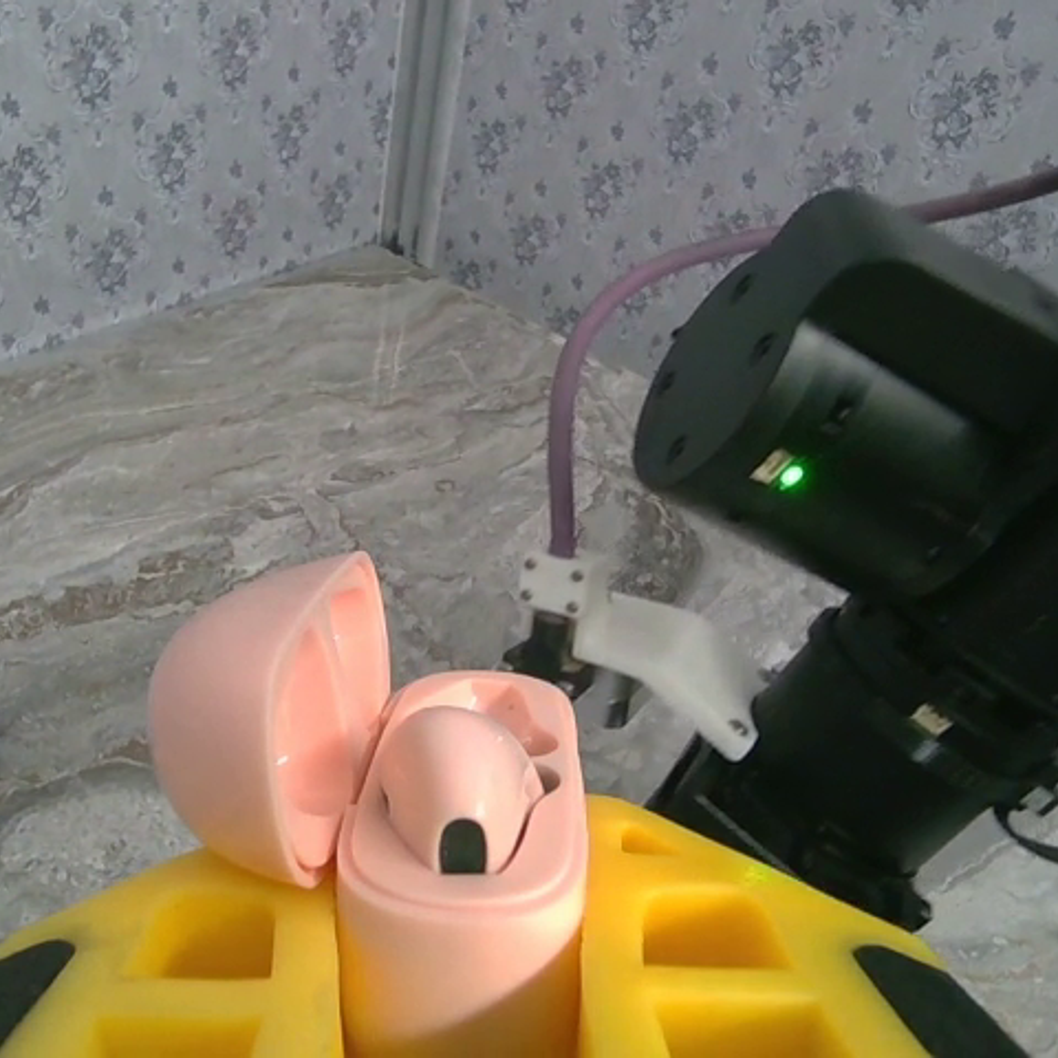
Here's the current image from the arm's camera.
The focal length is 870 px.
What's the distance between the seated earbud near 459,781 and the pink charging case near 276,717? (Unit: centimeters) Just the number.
1.5
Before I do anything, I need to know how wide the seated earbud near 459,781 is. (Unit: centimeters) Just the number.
1.3
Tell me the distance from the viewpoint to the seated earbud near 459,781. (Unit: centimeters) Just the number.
6.7
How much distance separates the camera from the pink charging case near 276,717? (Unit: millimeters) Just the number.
64
